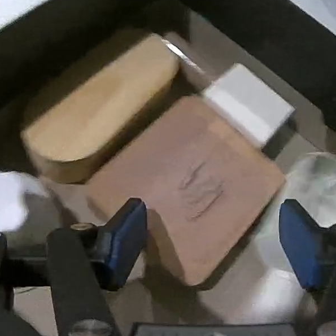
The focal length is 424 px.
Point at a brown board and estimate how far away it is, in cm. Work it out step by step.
Location: (193, 178)
Endpoints: (132, 142), (240, 238)
Apparent span = sqrt((240 - 132)**2 + (238 - 142)**2) = 144 px
Real span ~ 6.3 cm
Distance from the camera = focal length * real span / apparent span = 424 * 6.3 / 144 = 18.5 cm
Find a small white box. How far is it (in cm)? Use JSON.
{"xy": [249, 104], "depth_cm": 20.9}
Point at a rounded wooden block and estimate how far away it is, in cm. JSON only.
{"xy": [102, 116], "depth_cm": 17.7}
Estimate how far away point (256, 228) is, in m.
0.191
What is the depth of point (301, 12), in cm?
19.0
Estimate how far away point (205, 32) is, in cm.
22.7
